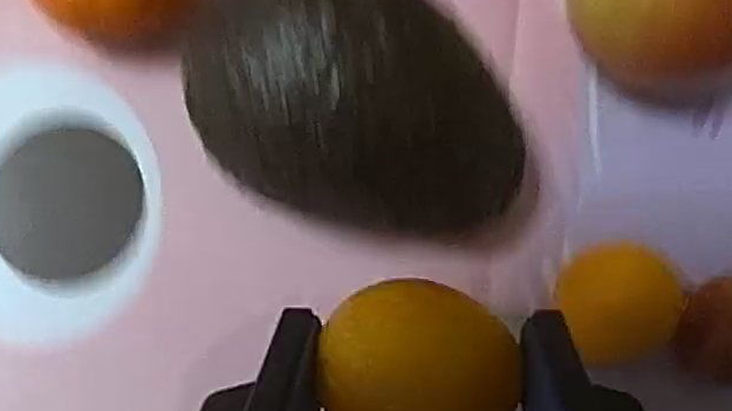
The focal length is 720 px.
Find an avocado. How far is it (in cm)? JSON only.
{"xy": [333, 90], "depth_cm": 13.0}
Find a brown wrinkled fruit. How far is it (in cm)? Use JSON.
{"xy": [730, 328], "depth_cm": 17.5}
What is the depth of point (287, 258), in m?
0.170
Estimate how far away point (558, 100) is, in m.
0.199
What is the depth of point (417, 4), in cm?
13.8
